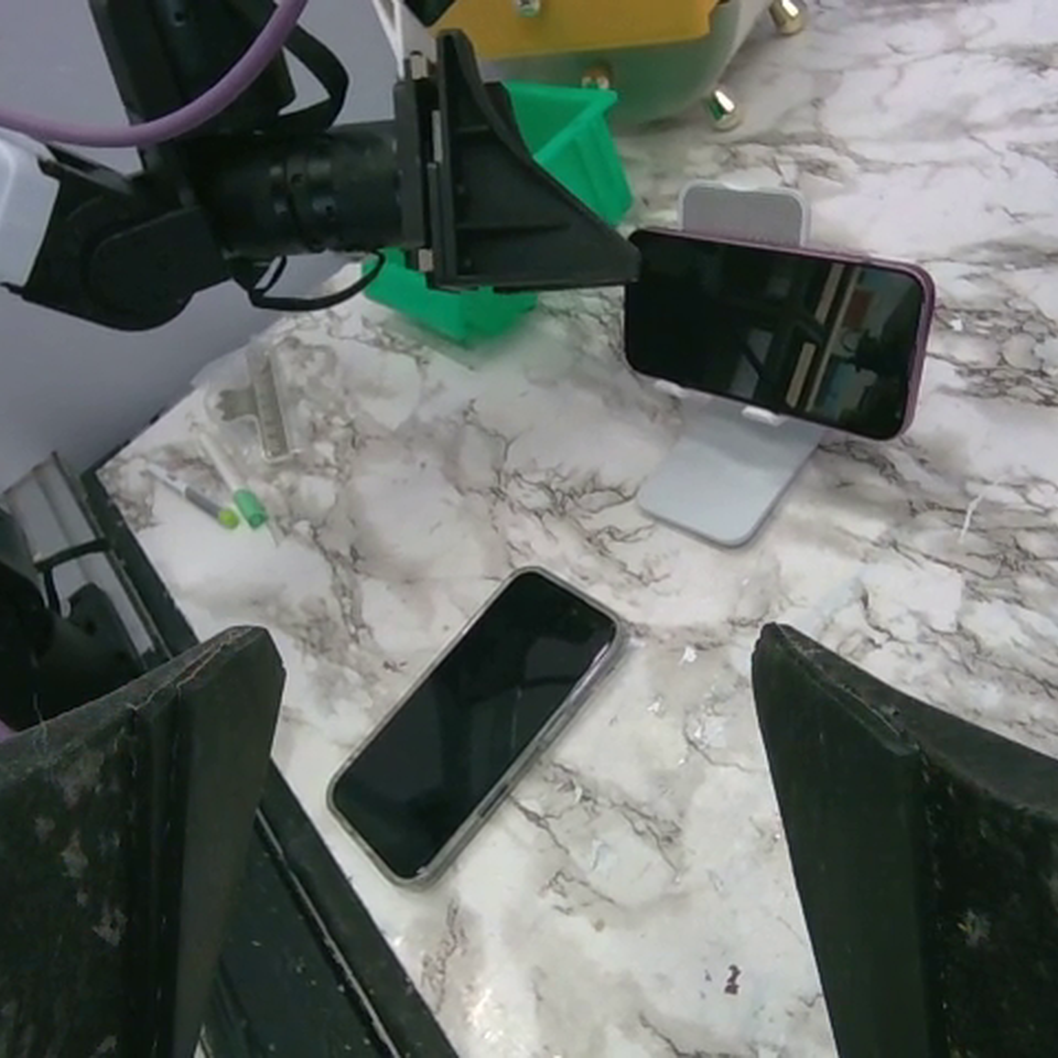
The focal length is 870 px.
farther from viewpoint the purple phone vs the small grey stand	The small grey stand
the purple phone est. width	6.9 cm
